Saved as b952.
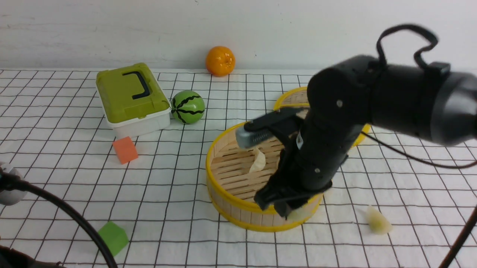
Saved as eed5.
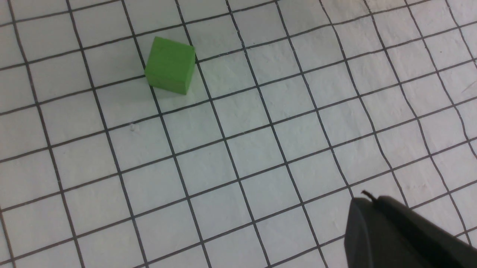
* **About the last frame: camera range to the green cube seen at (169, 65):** 28.5 cm.
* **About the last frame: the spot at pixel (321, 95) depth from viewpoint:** 34.0 cm.
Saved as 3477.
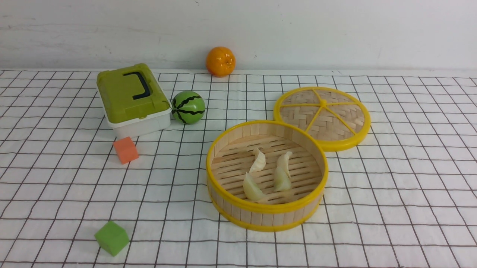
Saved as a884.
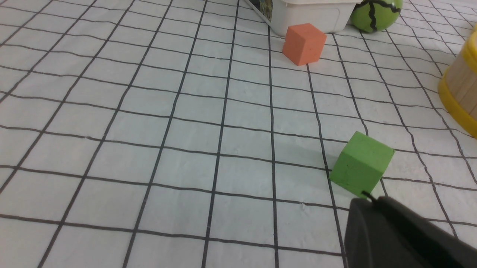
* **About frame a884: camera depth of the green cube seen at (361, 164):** 26.5 cm.
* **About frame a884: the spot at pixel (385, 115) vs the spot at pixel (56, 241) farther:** The spot at pixel (385, 115).
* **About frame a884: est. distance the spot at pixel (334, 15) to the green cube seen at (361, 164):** 30.2 cm.
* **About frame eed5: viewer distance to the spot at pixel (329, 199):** 31.8 cm.
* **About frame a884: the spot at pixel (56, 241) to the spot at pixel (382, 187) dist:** 25.7 cm.
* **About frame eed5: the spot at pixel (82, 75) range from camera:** 30.9 cm.
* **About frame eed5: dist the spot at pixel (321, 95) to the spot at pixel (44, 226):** 27.7 cm.
